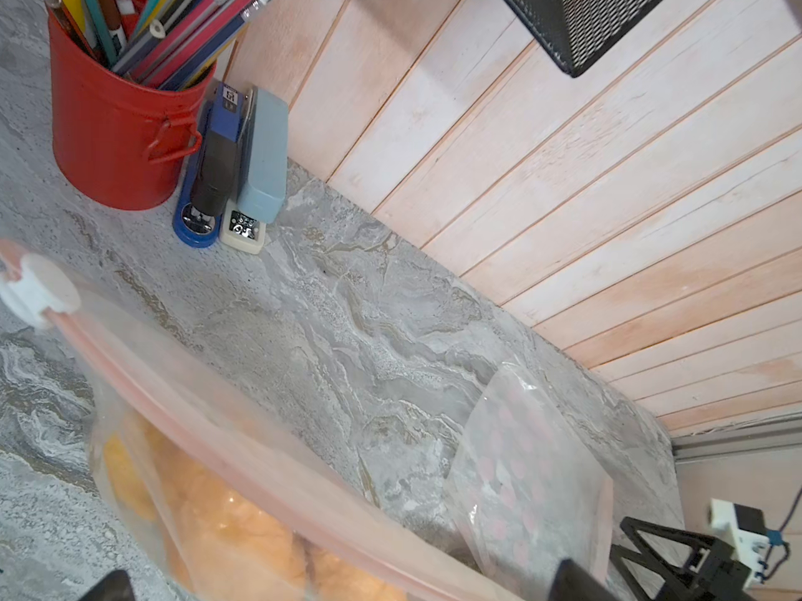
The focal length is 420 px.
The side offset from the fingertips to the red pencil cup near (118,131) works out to 14.1 cm left.
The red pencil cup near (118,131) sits 26.3 cm from the camera.
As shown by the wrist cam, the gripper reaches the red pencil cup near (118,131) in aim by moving up.
